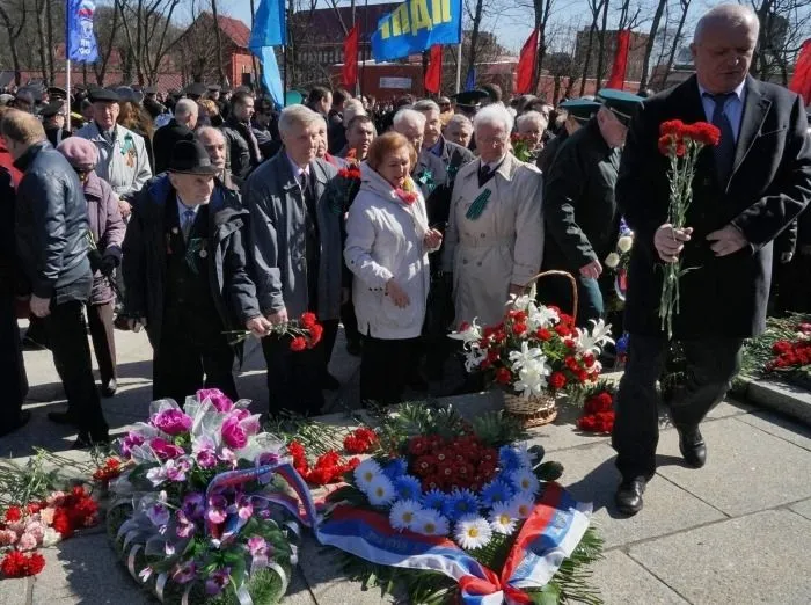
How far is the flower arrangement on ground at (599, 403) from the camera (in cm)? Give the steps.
Edges: (605, 379), (593, 434)
Physical size ≈ 30.1 cm
Size in the image = √((605 − 593)² + (434 − 379)²) = 56 px
Focal length ≈ 740 px
Depth = focal length × physical size ÷ size in the image = 740 × 30.1 ÷ 56 = 397.8 cm
